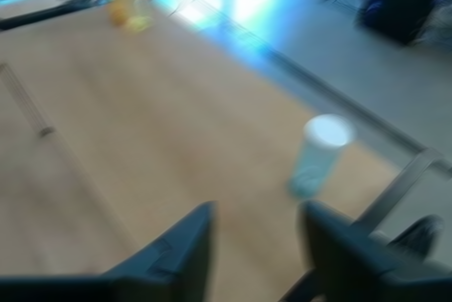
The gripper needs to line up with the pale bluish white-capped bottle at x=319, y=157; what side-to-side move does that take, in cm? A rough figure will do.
right: 4cm
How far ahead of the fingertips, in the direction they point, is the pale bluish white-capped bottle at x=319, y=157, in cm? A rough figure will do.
8cm
